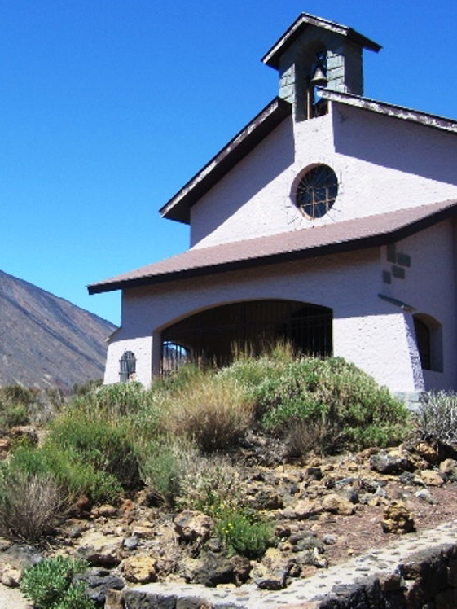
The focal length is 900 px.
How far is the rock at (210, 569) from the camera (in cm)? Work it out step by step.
Endpoints: (191, 573), (235, 573)
Actual size ≈ 36.2 cm
Size in the image = 235 - 191 = 44 px
Distance from the camera = focal length × actual size / size in the image = 900 × 36.2 / 44 = 740.5 cm
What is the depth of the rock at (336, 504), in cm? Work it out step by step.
Endpoints: (321, 501), (355, 510)
Actual size ≈ 34.6 cm
Size in the image = √((355 - 321)² + (510 - 501)²) = 35 px
Distance from the camera = focal length × actual size / size in the image = 900 × 34.6 / 35 = 889.7 cm
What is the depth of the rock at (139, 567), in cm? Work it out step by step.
Endpoints: (121, 569), (157, 569)
Actual size ≈ 31.3 cm
Size in the image = 157 - 121 = 36 px
Distance from the camera = focal length × actual size / size in the image = 900 × 31.3 / 36 = 782.5 cm
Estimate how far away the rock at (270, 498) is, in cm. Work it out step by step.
Endpoints: (255, 499), (282, 499)
Actual size ≈ 28.0 cm
Size in the image = 282 - 255 = 27 px
Distance from the camera = focal length × actual size / size in the image = 900 × 28.0 / 27 = 933.3 cm
